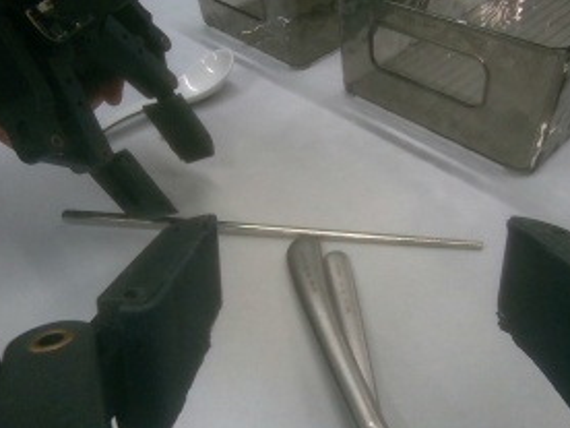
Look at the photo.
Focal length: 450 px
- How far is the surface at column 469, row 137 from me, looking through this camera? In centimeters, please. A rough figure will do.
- About 26 cm.
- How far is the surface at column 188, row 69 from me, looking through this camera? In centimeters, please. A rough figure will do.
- About 37 cm.
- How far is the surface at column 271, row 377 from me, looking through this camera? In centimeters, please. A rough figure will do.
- About 19 cm.
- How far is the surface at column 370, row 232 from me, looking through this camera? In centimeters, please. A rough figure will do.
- About 24 cm.
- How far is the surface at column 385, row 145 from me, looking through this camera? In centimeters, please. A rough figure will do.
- About 28 cm.
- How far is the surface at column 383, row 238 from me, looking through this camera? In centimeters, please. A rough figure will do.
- About 23 cm.
